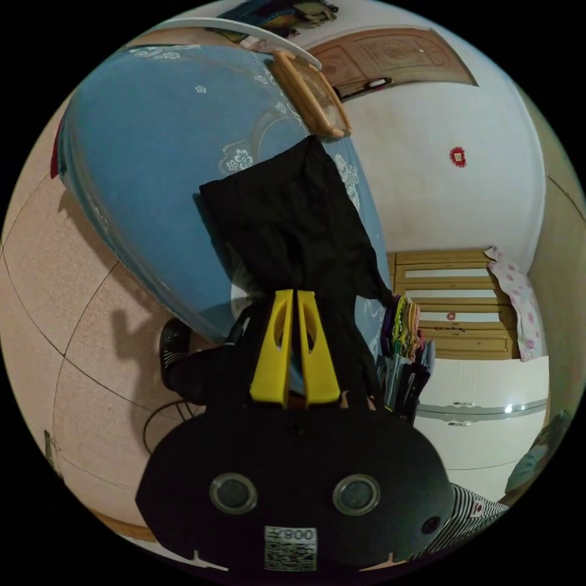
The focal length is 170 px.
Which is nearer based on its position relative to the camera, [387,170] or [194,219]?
[194,219]

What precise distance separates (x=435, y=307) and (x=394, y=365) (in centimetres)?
208.2

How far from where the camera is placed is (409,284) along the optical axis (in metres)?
2.904

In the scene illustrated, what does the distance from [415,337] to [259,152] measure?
155.6cm

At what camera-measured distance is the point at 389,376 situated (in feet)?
3.698

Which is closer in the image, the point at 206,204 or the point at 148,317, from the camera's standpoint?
the point at 206,204

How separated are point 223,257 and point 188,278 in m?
0.071

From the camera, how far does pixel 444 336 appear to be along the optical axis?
6.690ft

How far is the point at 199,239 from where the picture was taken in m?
0.252

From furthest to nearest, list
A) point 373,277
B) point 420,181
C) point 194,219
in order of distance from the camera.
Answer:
1. point 420,181
2. point 373,277
3. point 194,219

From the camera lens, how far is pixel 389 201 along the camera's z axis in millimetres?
2631

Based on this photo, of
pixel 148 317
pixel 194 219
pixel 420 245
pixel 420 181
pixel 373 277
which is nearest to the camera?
pixel 194 219

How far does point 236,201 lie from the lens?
268 millimetres

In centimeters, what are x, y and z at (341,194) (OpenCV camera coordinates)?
(18.9, -42.6, 61.4)

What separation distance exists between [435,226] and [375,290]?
3002 mm

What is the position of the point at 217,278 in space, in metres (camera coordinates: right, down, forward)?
(-0.138, -0.036, 0.285)

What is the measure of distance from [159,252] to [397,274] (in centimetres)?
378.4

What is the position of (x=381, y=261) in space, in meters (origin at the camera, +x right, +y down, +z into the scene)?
(0.699, -0.301, 1.272)

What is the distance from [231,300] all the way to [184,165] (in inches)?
10.42

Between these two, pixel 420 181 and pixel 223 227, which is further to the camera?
pixel 420 181

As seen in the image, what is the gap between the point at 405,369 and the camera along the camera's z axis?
1108 millimetres

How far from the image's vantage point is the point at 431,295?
8.296 ft

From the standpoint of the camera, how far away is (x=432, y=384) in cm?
173.1
